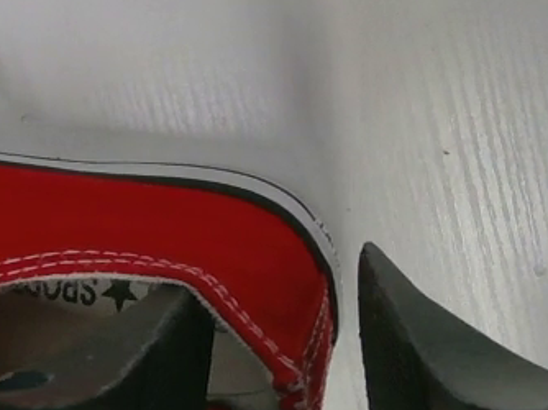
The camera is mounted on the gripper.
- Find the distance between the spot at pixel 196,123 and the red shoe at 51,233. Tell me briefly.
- I'd say 5.3 centimeters.
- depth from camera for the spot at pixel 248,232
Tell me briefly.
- About 14.5 centimeters from the camera.
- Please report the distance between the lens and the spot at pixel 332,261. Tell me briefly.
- About 18.0 centimeters.
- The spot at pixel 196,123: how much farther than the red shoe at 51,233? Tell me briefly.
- The spot at pixel 196,123 is farther by 3.5 centimeters.
